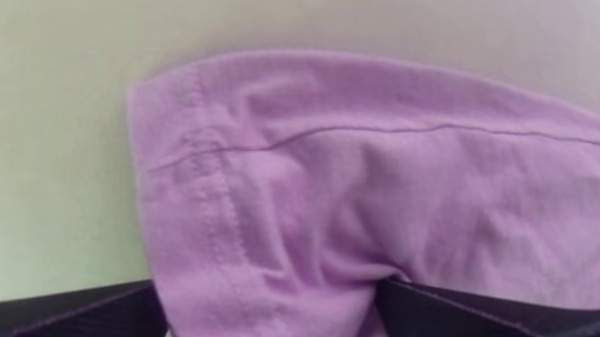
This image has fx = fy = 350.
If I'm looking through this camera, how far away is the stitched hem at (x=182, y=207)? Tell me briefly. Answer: Looks like 4 inches.
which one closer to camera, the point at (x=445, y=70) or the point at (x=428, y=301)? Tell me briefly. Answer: Going with the point at (x=428, y=301).
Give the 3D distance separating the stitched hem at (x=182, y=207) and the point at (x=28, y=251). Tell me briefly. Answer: About 3 inches apart.
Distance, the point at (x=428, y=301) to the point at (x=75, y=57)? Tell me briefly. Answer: I get 6 inches.
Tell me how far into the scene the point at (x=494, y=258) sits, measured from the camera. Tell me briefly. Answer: Close to 5 inches.
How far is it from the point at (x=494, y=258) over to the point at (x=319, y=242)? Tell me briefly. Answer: The distance is about 3 inches.
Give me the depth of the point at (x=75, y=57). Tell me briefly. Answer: Looks like 4 inches.
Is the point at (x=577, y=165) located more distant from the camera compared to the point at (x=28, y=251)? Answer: Yes
